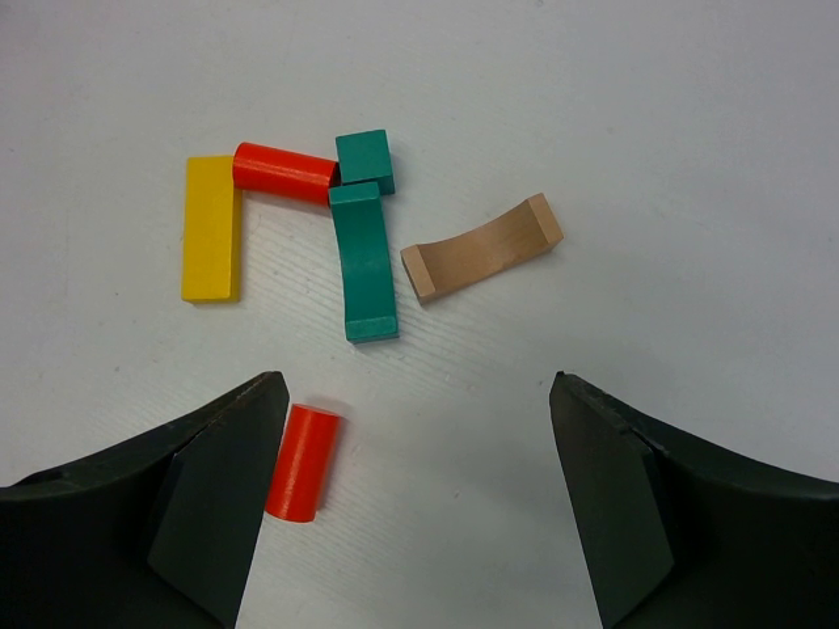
If you slide a sheet of paper up over the printed photo from its bottom edge, which of the teal cube @ (362, 151) or the teal curved block @ (371, 320) gets hidden first?
=> the teal curved block
Would denying that the yellow bar is to the right of the teal curved block @ (371, 320) be a mistake?
=> no
Which would a vertical shutter slit moving right-to-left across the frame expose first, the teal cube @ (362, 151) or the yellow bar?
=> the teal cube
Printing this photo line by line beginning at the top, would the red cylinder @ (264, 169) start printing earlier than the teal curved block @ (371, 320)?
=> yes
Poking the red cylinder @ (264, 169) so it moves toward the image's vertical centre line: right or left side?
=> left
Turning the picture 90 degrees clockwise into portrait, which half would hold the red cylinder @ (264, 169), the bottom or top?
=> top
